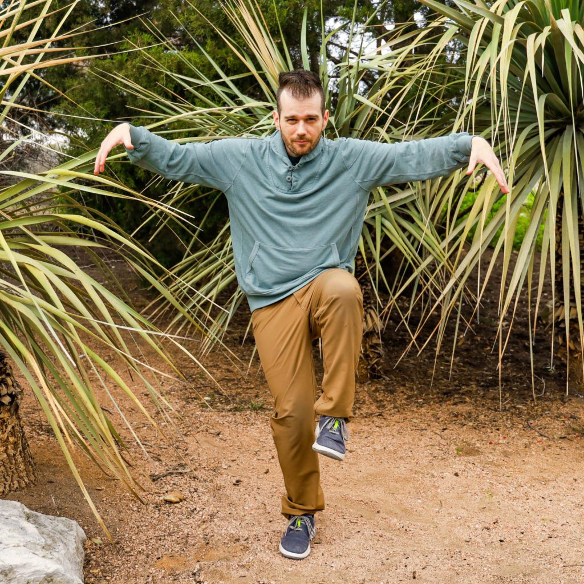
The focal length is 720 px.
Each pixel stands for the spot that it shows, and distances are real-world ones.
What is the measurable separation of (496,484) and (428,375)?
1.51 m

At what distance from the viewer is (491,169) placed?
7.92ft

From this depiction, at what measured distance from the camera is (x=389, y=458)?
3.74 metres

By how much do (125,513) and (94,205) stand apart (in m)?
3.11

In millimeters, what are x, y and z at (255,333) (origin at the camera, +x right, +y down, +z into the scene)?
(-141, 161, 2775)

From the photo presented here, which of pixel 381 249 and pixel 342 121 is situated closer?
pixel 342 121

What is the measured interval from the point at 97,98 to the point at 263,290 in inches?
122

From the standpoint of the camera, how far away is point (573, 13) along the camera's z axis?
380cm

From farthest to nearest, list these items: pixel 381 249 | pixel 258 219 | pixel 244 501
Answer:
pixel 381 249 → pixel 244 501 → pixel 258 219

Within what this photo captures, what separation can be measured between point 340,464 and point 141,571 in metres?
1.34

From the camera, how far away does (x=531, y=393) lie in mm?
4551

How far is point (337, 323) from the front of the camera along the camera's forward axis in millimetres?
2488

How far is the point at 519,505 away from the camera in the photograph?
10.5 ft

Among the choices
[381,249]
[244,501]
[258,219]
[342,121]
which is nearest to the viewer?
[258,219]

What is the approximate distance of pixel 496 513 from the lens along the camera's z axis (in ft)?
10.3

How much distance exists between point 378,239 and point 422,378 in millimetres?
1353

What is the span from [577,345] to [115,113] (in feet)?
11.6

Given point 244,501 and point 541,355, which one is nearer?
point 244,501

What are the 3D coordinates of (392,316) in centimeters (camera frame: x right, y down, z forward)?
(85, 20, 609)

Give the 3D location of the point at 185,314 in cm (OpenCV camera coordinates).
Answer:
(-36, 8, 248)

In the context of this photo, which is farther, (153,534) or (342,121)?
(342,121)

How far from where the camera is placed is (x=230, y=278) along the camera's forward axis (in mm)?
4285

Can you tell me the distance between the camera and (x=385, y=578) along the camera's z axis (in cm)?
259
